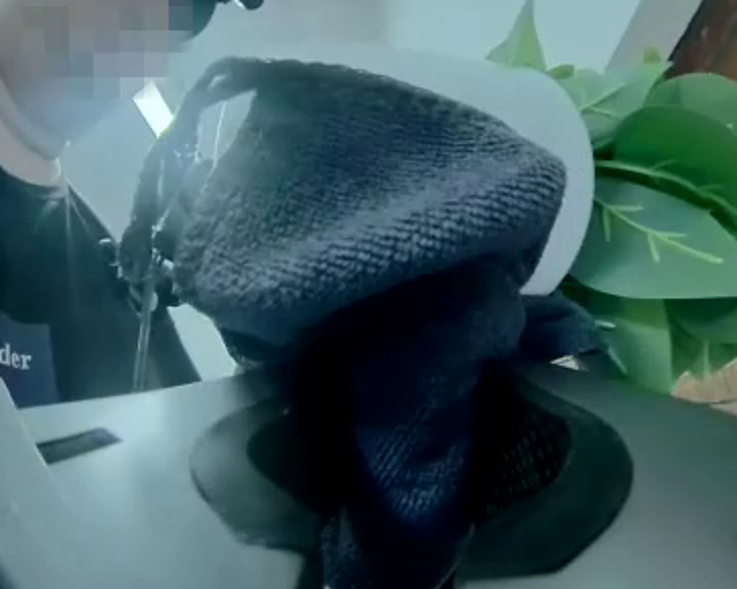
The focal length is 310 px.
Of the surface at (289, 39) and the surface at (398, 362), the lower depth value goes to the surface at (398, 362).
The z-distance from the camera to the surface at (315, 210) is 69mm.
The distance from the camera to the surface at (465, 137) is 61mm.
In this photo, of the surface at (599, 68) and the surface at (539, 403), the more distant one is the surface at (599, 68).
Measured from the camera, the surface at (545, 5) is 230mm away.
